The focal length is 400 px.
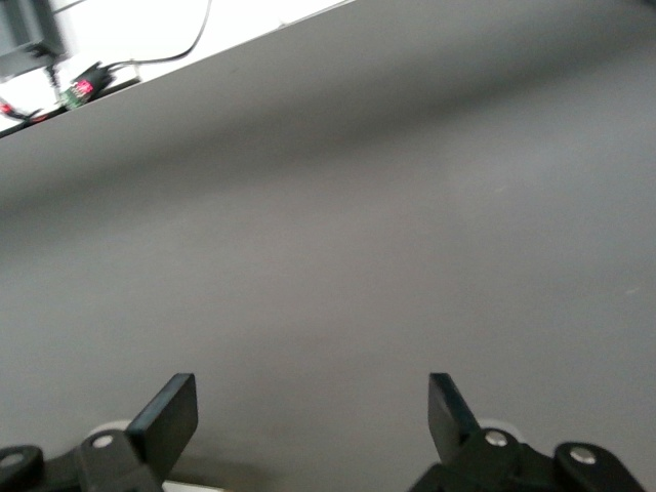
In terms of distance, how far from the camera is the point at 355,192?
22.88 inches

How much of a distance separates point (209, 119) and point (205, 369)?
0.39m

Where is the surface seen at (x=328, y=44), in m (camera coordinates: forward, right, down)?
(0.563, -0.003, -0.290)

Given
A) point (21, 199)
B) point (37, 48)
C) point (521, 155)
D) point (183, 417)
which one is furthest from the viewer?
point (21, 199)

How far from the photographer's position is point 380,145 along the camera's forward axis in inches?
22.43

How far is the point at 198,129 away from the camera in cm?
59.7

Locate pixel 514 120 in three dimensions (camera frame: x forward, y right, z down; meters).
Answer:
(0.546, 0.254, -0.176)

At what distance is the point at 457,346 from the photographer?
1.930ft

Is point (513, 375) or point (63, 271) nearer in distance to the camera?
point (513, 375)

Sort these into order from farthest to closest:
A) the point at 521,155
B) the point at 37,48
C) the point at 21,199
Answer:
the point at 21,199 > the point at 37,48 > the point at 521,155

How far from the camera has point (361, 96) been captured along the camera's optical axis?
1.856 ft

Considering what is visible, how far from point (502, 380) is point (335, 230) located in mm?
335

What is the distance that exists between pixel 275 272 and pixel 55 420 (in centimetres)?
47.8

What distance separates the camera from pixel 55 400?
0.68m

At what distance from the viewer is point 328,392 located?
0.62 meters

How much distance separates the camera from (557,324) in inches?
22.39

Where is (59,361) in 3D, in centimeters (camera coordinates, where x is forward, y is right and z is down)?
(66.8, -46.1, 19.4)

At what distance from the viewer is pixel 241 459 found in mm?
648

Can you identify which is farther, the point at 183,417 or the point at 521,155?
the point at 521,155

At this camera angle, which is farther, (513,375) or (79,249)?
(79,249)

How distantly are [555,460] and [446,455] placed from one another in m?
0.03

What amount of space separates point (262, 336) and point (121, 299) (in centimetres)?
24.2

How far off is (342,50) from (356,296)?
1.169 feet
